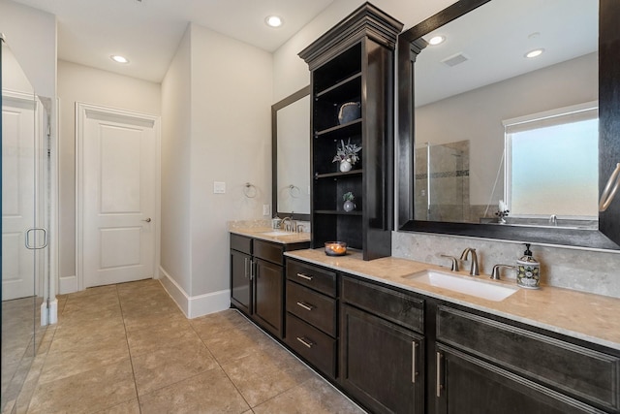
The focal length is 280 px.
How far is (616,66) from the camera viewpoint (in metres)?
1.17

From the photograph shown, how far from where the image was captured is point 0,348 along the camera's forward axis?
123 cm

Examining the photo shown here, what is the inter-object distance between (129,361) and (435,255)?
92.6 inches

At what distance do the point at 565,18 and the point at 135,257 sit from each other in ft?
16.7

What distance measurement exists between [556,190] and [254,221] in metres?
2.72

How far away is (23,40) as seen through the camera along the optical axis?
2.58 meters

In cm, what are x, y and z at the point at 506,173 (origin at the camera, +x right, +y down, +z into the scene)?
(105, -18, 150)

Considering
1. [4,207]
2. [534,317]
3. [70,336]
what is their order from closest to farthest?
1. [534,317]
2. [4,207]
3. [70,336]

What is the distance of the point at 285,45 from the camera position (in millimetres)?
3279

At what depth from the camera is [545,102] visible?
1.39 m

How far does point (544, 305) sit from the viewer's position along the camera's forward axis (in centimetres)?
108

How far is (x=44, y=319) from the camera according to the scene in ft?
8.66

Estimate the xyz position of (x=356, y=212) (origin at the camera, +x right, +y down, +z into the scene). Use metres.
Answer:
(0.33, 0.04, 2.03)

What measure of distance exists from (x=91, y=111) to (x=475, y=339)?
492cm

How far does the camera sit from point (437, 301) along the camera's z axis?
1236mm

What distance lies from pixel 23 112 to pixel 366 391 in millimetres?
2966

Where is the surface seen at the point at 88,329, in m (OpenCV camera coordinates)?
(-2.08, 1.15, 2.64)

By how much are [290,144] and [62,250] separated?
11.0ft

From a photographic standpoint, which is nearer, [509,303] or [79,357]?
[509,303]

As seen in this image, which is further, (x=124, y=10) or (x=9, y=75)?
(x=124, y=10)

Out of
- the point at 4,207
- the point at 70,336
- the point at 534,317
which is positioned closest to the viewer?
the point at 534,317

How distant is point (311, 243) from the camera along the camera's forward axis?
7.66 ft
